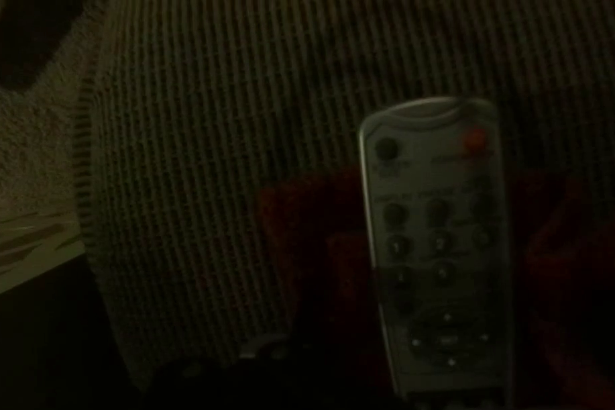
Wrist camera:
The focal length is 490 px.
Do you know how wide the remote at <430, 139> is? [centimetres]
4.2 centimetres
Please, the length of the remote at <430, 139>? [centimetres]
8.9 centimetres
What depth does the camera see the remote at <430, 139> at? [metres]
0.144 metres
